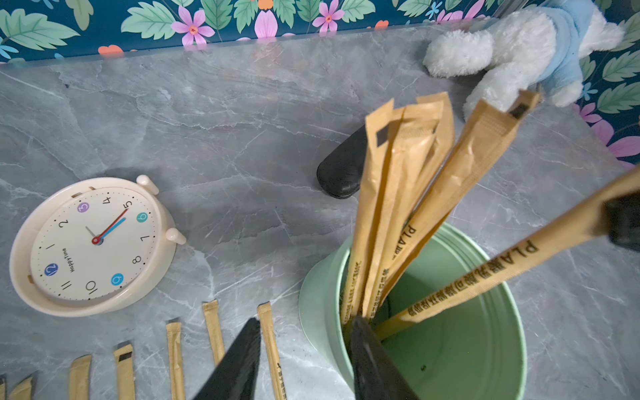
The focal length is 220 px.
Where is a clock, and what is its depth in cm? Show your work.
Pixel: (94, 247)
Edges: (59, 190), (124, 306)
Size in pixels = sqrt((124 - 59)^2 + (306 - 190)^2) = 133 px
Physical size ≈ 12.9 cm
Depth = focal length * physical size / size in pixels = 220 * 12.9 / 133 = 21.3 cm
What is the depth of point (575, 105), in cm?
46.4
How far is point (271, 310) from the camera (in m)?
0.245
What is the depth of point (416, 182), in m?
0.088
